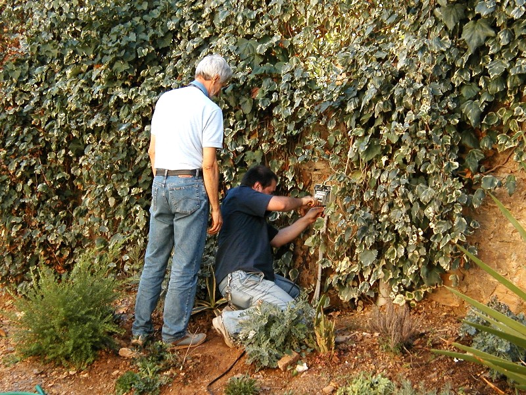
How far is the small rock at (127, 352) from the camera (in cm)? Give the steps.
Endpoints: (118, 350), (135, 354)
Actual span ~ 13.1 cm
Apparent span = sqrt((135 - 118)**2 + (354 - 350)**2) = 17 px
Focal length ~ 560 px
Depth = focal length * actual span / apparent span = 560 * 13.1 / 17 = 431.5 cm
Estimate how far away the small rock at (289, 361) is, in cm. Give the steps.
Endpoints: (278, 368), (297, 352)
Actual span ~ 16.4 cm
Apparent span = sqrt((297 - 278)**2 + (368 - 352)**2) = 25 px
Depth = focal length * actual span / apparent span = 560 * 16.4 / 25 = 367.4 cm
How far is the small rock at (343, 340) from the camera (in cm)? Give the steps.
Endpoints: (335, 337), (352, 335)
Actual span ~ 12.9 cm
Apparent span = sqrt((352 - 335)**2 + (337 - 335)**2) = 17 px
Depth = focal length * actual span / apparent span = 560 * 12.9 / 17 = 424.9 cm
